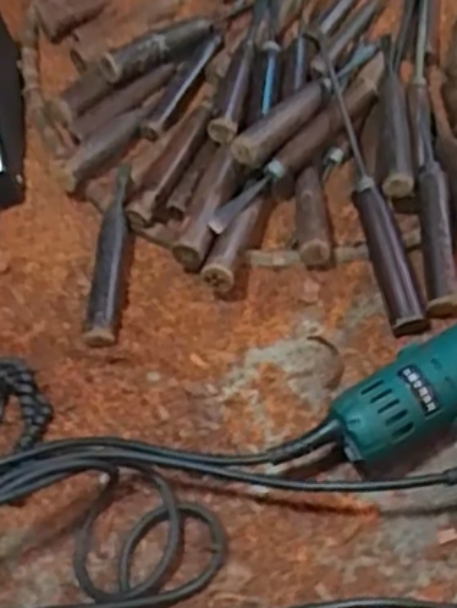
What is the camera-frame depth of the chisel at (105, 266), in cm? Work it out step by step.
Edges: (128, 164), (98, 346)
Actual size across the view: about 13.8 cm
Size in pixels = sqrt((128 - 98)^2 + (346 - 164)^2) = 184 px
Focal length: about 870 px
Depth = focal length * actual size / size in pixels = 870 * 13.8 / 184 = 65.2 cm
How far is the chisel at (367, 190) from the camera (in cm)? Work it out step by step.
Edges: (313, 27), (414, 334)
Actual size across the view: about 24.6 cm
Size in pixels = sqrt((414 - 313)^2 + (334 - 27)^2) = 323 px
Depth = focal length * actual size / size in pixels = 870 * 24.6 / 323 = 66.3 cm
